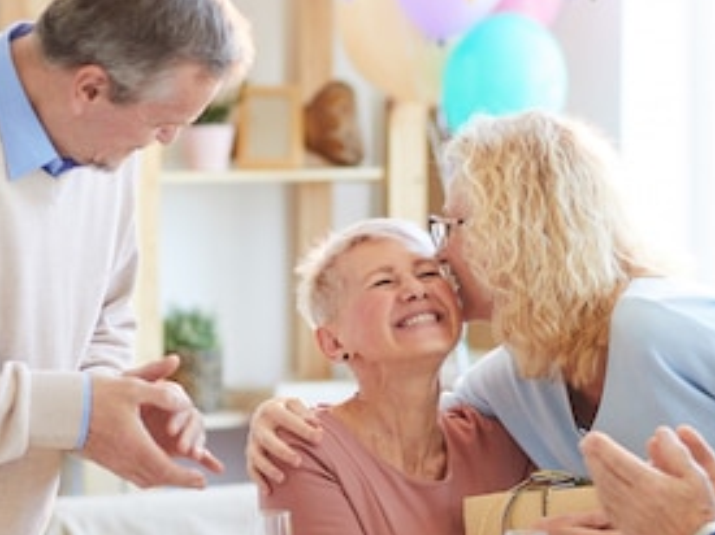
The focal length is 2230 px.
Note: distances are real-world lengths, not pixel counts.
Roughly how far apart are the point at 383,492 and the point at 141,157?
2812 millimetres

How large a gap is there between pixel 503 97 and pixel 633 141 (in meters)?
0.59

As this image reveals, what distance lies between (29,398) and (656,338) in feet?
2.57

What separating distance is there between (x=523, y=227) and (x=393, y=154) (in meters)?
2.99

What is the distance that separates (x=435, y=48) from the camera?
17.6 ft

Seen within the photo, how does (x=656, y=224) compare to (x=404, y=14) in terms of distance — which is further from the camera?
(x=404, y=14)

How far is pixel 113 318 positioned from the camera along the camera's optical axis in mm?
3204

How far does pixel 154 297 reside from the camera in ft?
17.7

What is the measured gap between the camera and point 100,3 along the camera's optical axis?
2.80 m

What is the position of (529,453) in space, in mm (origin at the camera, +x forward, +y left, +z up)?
(2823, -218, -236)

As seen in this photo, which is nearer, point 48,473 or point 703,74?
point 48,473

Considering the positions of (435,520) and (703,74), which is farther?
(703,74)

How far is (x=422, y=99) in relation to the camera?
548 centimetres

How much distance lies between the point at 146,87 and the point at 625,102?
111 inches

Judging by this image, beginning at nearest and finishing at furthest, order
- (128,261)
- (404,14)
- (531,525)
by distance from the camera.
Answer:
(531,525) < (128,261) < (404,14)

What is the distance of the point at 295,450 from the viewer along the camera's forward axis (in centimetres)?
268

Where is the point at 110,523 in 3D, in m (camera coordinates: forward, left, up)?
(4.57, 0.51, -0.53)

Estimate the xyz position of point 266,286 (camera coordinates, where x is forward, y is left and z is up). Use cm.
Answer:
(590, 24, -5)

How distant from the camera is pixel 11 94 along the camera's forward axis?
112 inches

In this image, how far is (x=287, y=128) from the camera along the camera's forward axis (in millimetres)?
5663

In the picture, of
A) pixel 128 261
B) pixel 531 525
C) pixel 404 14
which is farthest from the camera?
pixel 404 14

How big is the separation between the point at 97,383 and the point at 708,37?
3.02m

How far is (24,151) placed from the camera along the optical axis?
284 cm
